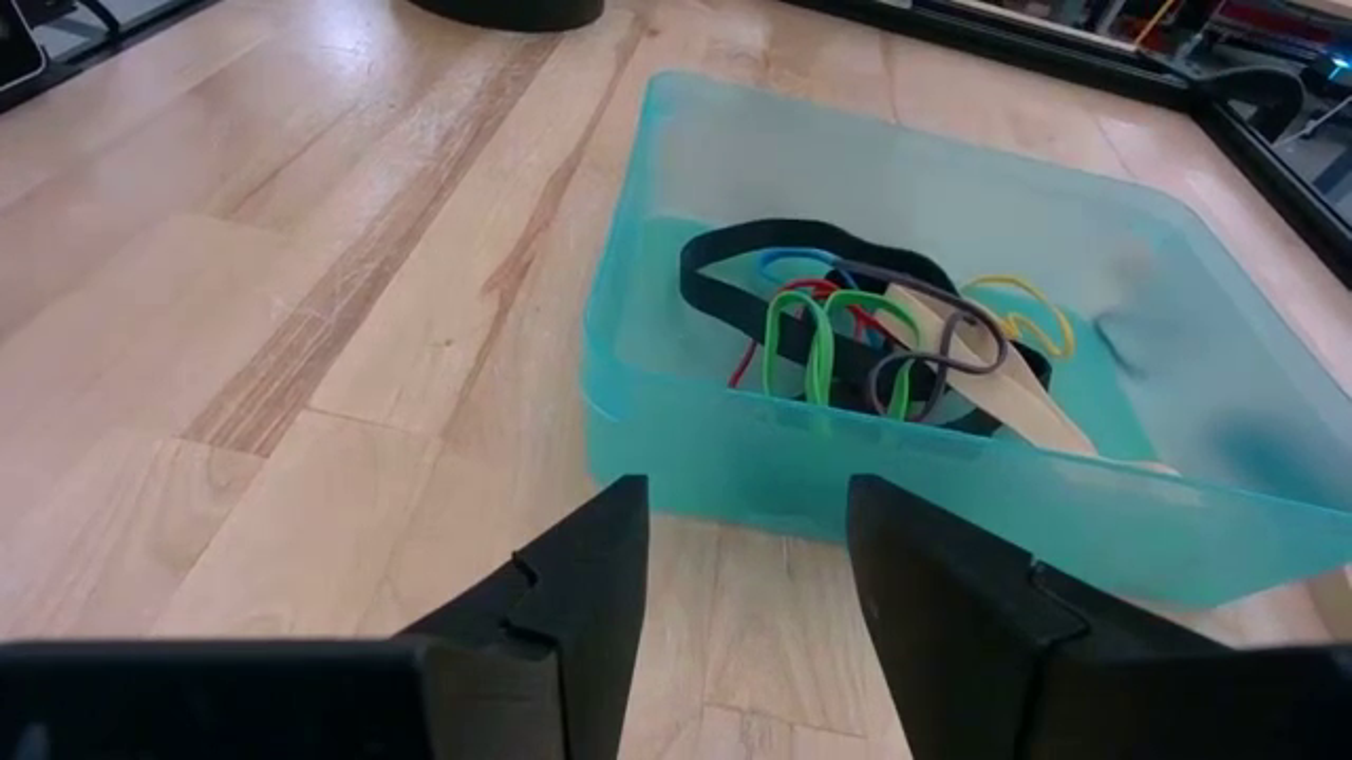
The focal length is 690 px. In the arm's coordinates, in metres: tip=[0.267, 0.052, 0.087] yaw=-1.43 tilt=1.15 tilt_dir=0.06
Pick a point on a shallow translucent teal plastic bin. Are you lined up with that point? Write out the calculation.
Shallow translucent teal plastic bin: at (1194, 389)
Going straight down, the gripper lands at: (653, 721)
Error right in the image ≈ 0.219 m
Error up in the image ≈ 0.136 m
Image right, in the arm's axes = (cos(yaw), sin(yaw)) = (cos(-1.43), sin(-1.43)) = (0.140, -0.990)
Image up, in the arm's axes = (-sin(yaw), cos(yaw)) = (0.990, 0.140)
Move = error right × image right + error up × image up = 0.219 × (0.140, -0.990) + 0.136 × (0.990, 0.140) = (0.165, -0.198) m
Goal = tip + move = (0.267, 0.052) + (0.165, -0.198) = (0.432, -0.146) m
Distance to move = √(0.165² + (-0.198)²) = 0.258 m
Lined up (within 0.02 m)? 0.258 ≥ 0.02, so no
